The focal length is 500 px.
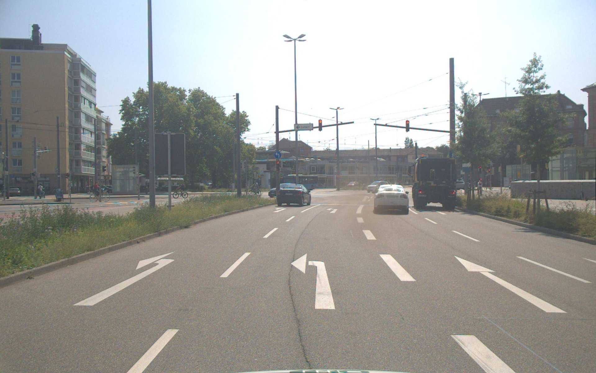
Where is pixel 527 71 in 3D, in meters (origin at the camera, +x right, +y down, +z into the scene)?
(9.00, -4.28, 20.09)

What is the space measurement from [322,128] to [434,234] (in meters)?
24.6

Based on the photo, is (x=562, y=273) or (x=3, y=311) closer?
(x=3, y=311)

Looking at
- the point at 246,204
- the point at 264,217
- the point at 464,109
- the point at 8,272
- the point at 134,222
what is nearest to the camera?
the point at 8,272

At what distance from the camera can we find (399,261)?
10.1 meters

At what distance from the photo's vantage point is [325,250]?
1161 centimetres

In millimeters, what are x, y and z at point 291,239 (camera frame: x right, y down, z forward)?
(-309, 1464, 13694)

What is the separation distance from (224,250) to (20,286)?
4686 mm

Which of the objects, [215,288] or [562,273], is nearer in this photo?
[215,288]

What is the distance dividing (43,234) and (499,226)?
1506 cm

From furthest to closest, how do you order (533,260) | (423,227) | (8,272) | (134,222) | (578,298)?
(423,227) → (134,222) → (533,260) → (8,272) → (578,298)

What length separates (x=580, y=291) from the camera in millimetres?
7451

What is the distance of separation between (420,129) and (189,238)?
29185 mm

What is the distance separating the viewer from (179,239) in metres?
13.5

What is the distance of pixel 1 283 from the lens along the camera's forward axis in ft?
23.4

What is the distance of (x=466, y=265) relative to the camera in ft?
31.5

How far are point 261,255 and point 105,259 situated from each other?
3151 mm

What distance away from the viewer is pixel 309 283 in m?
7.79

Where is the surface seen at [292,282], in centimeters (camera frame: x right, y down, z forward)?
(-17, 148, 788)

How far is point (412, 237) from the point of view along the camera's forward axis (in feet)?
47.6

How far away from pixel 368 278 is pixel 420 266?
5.33 feet

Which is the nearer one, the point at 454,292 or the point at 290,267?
the point at 454,292

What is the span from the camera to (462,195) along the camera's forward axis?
35.1 m
